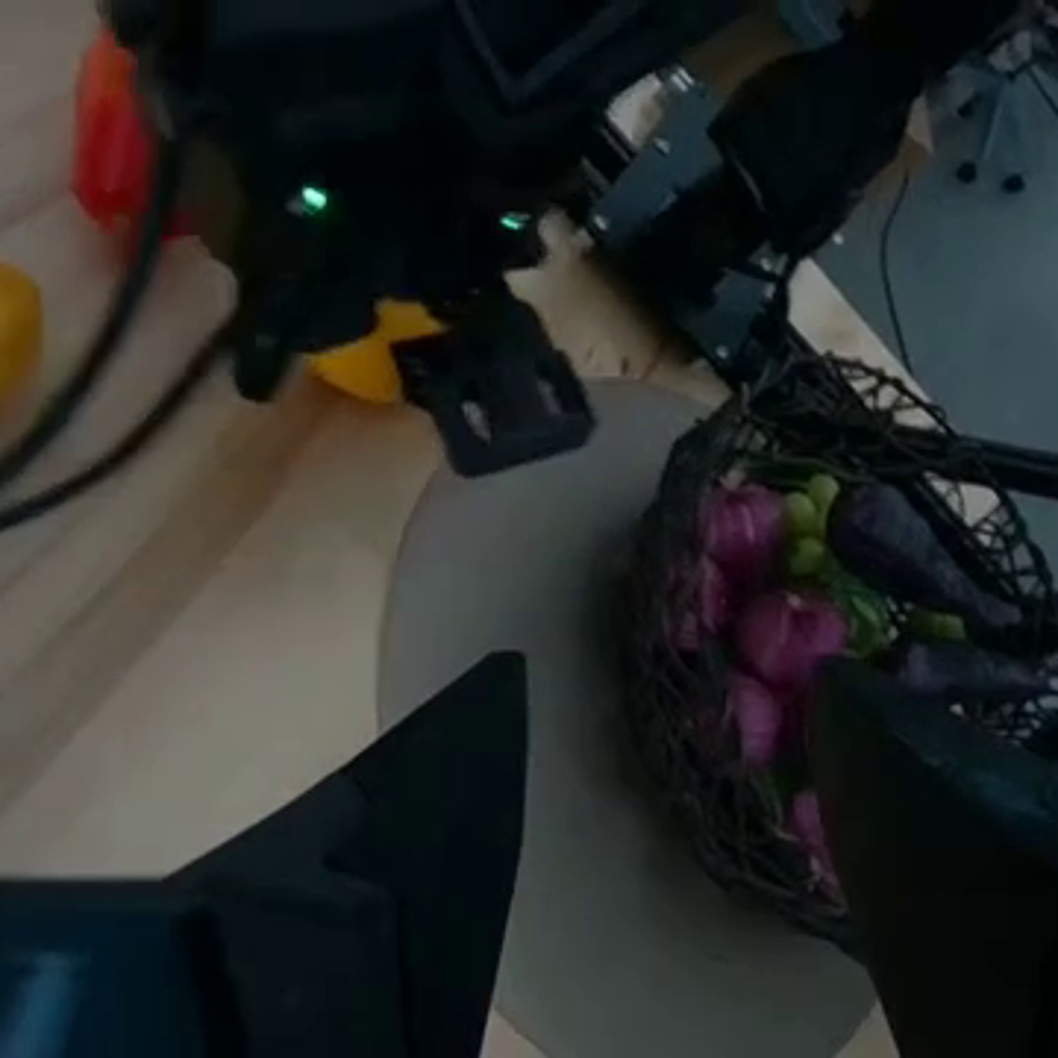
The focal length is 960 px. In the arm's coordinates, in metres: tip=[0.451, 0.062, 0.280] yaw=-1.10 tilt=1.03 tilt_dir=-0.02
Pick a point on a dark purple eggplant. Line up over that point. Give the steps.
Dark purple eggplant: at (883, 539)
Going straight down, the gripper lands at: (84, 933)
Offset right in the picture ≈ 0.251 m
Offset up in the picture ≈ 0.165 m
Picture right, in the arm's axes = (cos(yaw), sin(yaw)) = (cos(-1.10), sin(-1.10)) = (0.454, -0.891)
Picture up, in the arm's axes = (-sin(yaw), cos(yaw)) = (0.891, 0.454)
Move = offset right * picture right + offset up * picture up = 0.251 * (0.454, -0.891) + 0.165 * (0.891, 0.454) = (0.261, -0.149) m
Goal = tip + move = (0.451, 0.062) + (0.261, -0.149) = (0.712, -0.087) m
Distance to move = sqrt(0.261^2 + (-0.149)^2) = 0.301 m
Lined up before the move (within 0.02 m)? 0.301 >= 0.02, so no
